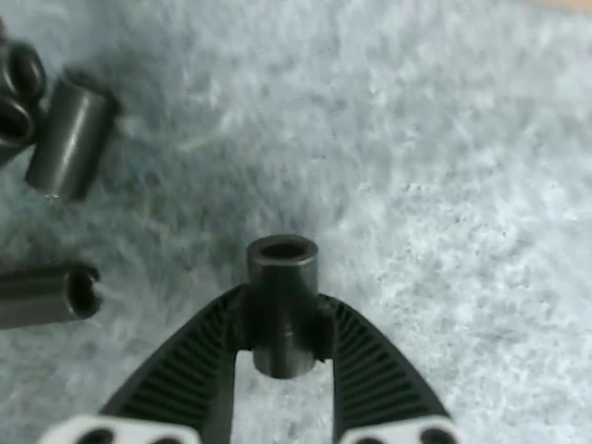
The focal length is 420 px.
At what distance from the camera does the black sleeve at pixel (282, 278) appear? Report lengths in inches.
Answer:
4.1
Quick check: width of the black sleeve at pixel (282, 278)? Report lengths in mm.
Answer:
20
